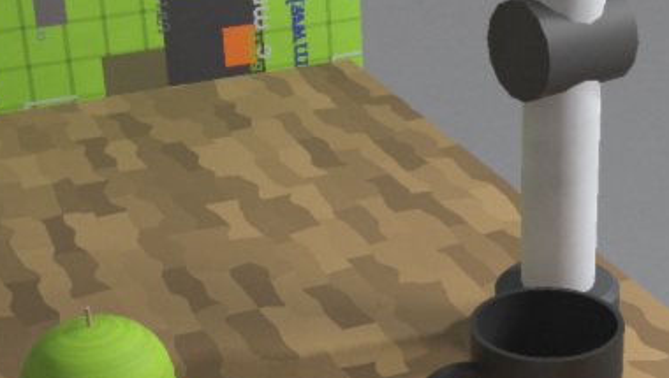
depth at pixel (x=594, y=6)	30.3in
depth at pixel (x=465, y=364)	26.9in
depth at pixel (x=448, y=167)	43.4in
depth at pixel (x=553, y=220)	32.1in
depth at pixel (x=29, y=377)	29.4in
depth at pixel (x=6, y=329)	35.7in
